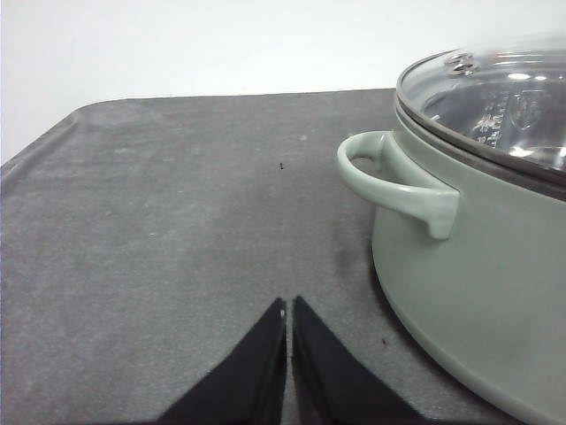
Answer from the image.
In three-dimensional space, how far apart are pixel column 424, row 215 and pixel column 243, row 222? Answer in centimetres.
Roughly 23.0 centimetres.

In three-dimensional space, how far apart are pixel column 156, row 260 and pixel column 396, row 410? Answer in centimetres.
Roughly 29.9 centimetres.

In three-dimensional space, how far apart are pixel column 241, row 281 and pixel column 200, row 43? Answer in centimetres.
Roughly 50.7 centimetres.

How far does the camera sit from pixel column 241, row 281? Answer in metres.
0.312 metres.

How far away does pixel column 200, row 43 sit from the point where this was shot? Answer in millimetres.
It's roughly 675 millimetres from the lens.

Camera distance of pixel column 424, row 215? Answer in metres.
0.176 metres, roughly.

